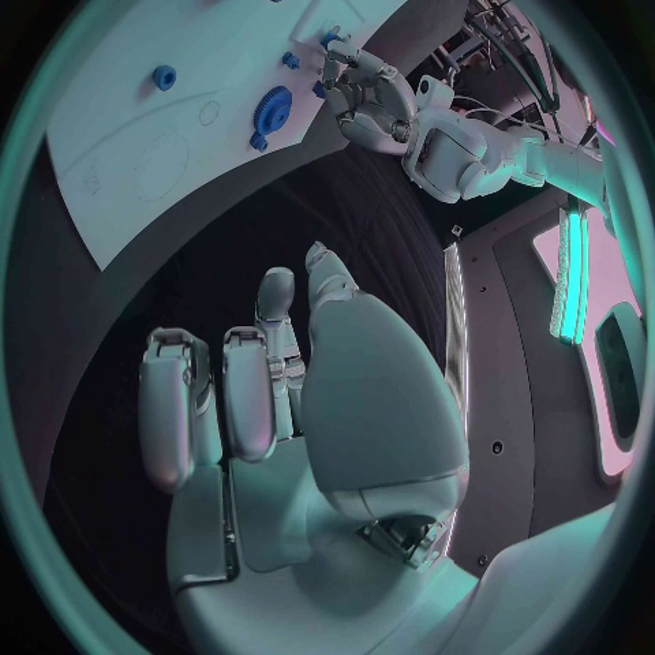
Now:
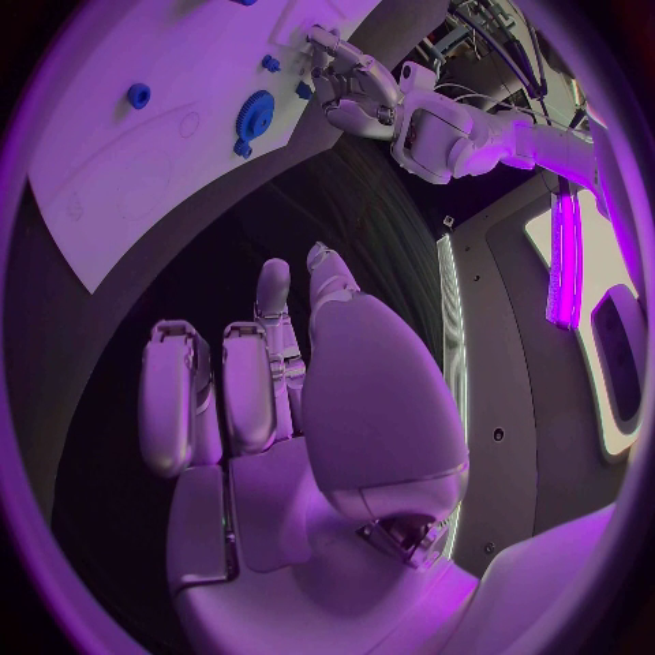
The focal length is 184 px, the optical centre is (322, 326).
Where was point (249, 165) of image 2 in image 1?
[263, 159]
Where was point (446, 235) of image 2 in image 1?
[454, 244]
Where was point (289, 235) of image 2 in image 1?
[299, 233]
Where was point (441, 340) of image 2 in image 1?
[444, 349]
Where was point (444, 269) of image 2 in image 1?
[450, 278]
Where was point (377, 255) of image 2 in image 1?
[384, 259]
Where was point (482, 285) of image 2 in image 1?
[488, 297]
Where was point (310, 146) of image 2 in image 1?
[323, 146]
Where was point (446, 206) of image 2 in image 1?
[455, 219]
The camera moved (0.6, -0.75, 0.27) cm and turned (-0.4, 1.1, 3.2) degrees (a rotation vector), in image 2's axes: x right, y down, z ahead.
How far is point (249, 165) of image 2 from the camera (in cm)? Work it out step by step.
In image 1: (263, 159)
Lens distortion: too large to triangulate
Depth by eye ≈ 27.3 cm
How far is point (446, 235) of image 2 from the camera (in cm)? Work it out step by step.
In image 1: (454, 244)
Lens distortion: too large to triangulate
Depth by eye ≈ 254.5 cm
